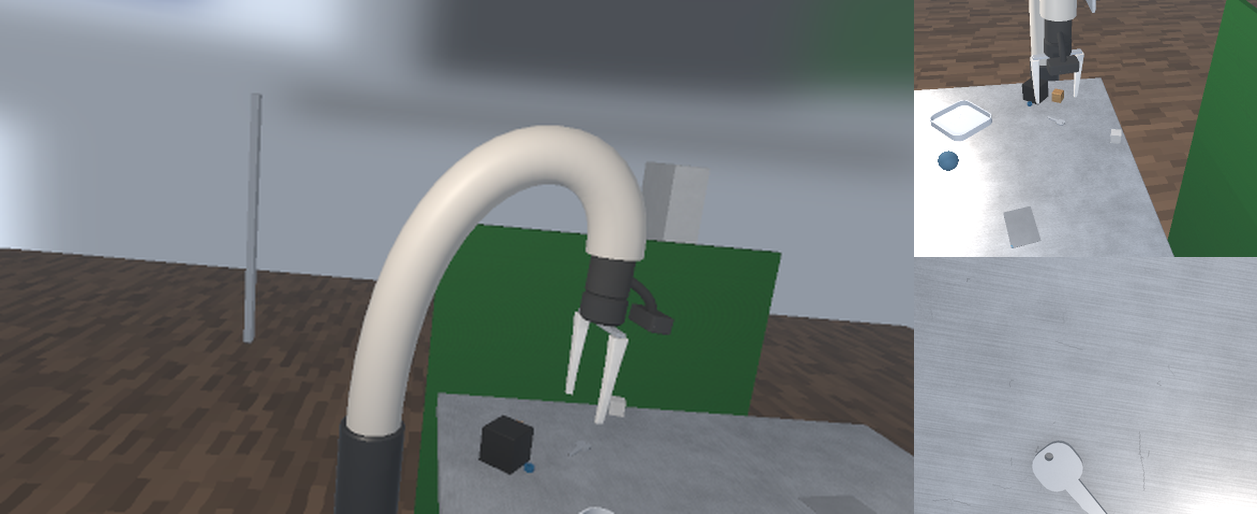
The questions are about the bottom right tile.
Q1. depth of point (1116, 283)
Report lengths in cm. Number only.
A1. 18.0

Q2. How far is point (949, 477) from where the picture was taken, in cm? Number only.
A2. 19.2

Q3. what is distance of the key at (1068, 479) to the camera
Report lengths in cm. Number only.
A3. 18.8

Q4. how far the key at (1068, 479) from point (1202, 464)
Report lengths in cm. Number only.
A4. 6.2

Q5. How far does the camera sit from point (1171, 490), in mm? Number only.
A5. 193

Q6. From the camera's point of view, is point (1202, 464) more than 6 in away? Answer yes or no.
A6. Yes

